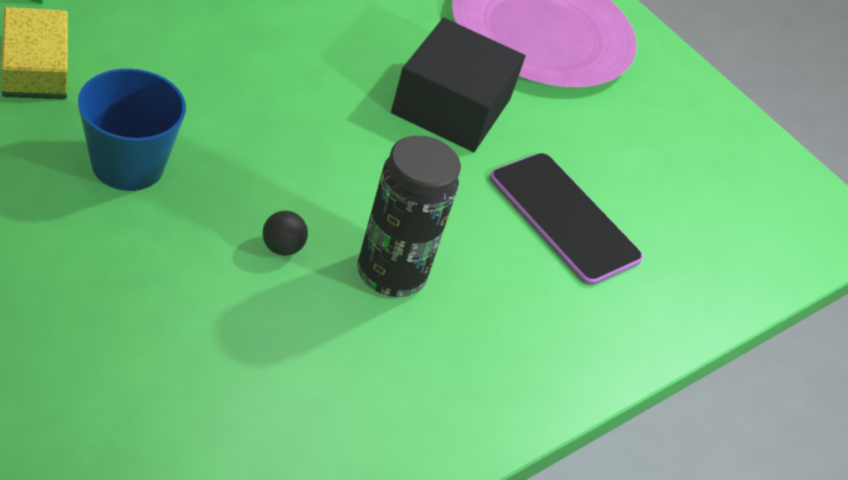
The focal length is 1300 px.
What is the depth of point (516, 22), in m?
1.446
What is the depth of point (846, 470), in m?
1.927
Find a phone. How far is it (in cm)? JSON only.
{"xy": [566, 218], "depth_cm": 124.3}
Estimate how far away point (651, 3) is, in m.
2.648
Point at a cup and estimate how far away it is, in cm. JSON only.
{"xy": [131, 116], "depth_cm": 117.9}
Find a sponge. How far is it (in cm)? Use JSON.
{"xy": [34, 53], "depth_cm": 119.6}
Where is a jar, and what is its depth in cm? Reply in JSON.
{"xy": [409, 215], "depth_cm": 105.8}
